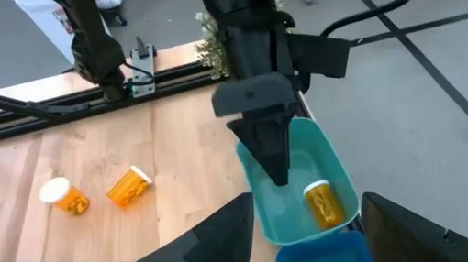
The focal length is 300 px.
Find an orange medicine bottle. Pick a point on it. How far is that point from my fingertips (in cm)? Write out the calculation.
Where the fingertips would meet: at (306, 203), depth ≈ 10.9 cm
Orange medicine bottle: at (320, 198), depth ≈ 46.7 cm
Forward = object depth - fingertip depth = 46.7 - 10.9 = 35.8 cm
Right of the fingertips ≈ 5.7 cm
Down from the fingertips ≈ 5.3 cm
Total distance = sqrt(forward^2 + right^2 + down^2) = sqrt(35.8^2 + 5.7^2 + 5.3^2) = 36.6 cm
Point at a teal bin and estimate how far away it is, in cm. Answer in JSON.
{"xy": [282, 209], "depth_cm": 49.6}
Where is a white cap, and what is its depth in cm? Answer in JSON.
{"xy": [55, 189], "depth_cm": 47.7}
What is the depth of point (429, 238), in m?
0.069
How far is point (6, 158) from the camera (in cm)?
60.9
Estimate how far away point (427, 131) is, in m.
1.599
